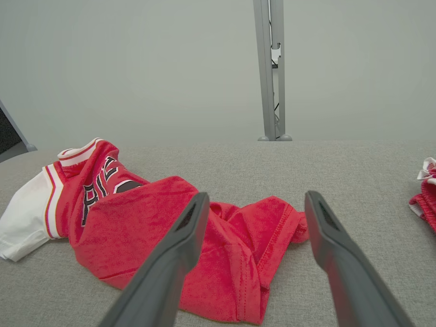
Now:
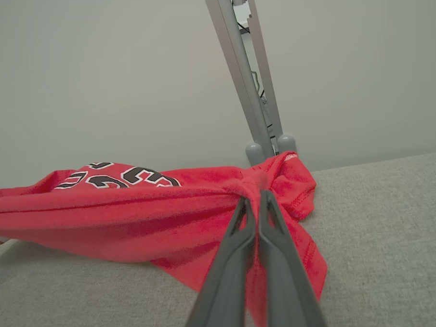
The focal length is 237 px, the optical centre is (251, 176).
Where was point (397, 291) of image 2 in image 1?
[302, 161]
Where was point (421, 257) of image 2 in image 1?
[314, 155]
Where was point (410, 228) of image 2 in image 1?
[314, 149]
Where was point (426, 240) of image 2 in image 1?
[319, 152]
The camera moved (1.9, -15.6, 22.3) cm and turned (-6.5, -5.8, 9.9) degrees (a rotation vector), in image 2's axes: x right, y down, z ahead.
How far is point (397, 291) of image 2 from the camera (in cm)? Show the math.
In image 1: (302, 161)
Lens distortion: small
Without the rotation = (302, 161) rotated by (6.5, 5.8, -9.9) degrees = (323, 122)
Parallax in y = 122 − 291 = -169 px
Pixels from centre = 122 − 176 = -54 px
Depth = (focal length × move down − pixels from centre × move ahead) / parallax = (237 × (-15.6) − (-54) × 22.3) / (-169) = (-3697.2 − (-1204.2)) / (-169) = -2493 / (-169) = 14.8 cm
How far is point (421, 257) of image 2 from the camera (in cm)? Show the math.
In image 1: (314, 155)
Lens distortion: small
Without the rotation = (314, 155) rotated by (6.5, 5.8, -9.9) degrees = (335, 113)
Parallax in y = 113 − 257 = -144 px
Pixels from centre = 113 − 176 = -63 px
Depth = (focal length × move down − pixels from centre × move ahead) / parallax = (237 × (-15.6) − (-63) × 22.3) / (-144) = (-3697.2 − (-1404.9)) / (-144) = -2292.3 / (-144) = 15.9 cm
